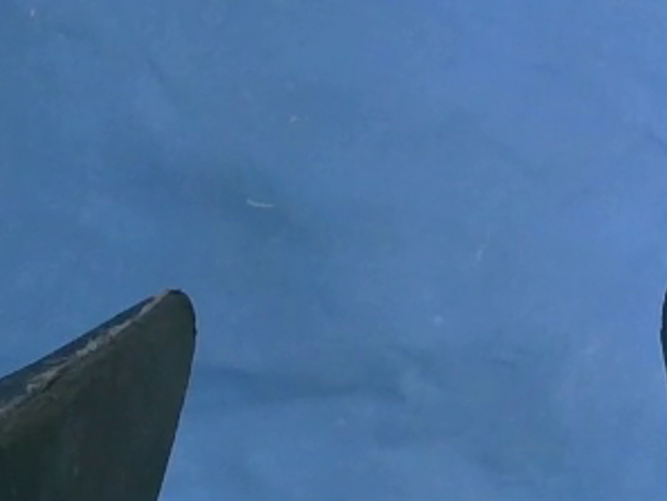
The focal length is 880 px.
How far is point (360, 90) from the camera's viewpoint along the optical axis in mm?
262

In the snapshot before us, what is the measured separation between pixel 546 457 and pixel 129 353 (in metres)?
0.21

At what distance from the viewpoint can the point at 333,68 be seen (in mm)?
259

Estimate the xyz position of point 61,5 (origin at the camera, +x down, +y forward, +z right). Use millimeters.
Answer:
(-66, 243, -72)

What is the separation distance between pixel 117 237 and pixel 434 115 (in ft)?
0.32

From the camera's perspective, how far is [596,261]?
29.2 cm

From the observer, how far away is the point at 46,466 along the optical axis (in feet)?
0.34

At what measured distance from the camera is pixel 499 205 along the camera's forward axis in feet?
0.92

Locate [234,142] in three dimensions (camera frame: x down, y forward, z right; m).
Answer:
(-0.032, 0.260, -0.028)

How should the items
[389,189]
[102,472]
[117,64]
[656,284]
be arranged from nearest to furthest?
1. [102,472]
2. [117,64]
3. [389,189]
4. [656,284]

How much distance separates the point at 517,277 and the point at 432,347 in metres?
0.04

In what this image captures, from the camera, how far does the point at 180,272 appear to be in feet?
0.88

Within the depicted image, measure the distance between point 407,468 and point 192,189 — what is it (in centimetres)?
11.6

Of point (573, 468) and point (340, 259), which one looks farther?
point (573, 468)

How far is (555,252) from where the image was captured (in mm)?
288

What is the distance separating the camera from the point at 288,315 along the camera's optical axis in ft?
0.91

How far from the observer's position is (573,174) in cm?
28.2

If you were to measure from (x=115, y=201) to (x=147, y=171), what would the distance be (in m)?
0.01

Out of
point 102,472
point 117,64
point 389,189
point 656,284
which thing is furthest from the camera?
point 656,284

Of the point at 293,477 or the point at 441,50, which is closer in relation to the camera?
the point at 441,50

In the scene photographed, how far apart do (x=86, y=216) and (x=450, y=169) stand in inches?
4.21

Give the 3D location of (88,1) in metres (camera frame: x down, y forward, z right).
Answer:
(-0.068, 0.244, -0.065)

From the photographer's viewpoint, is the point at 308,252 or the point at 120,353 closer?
the point at 120,353
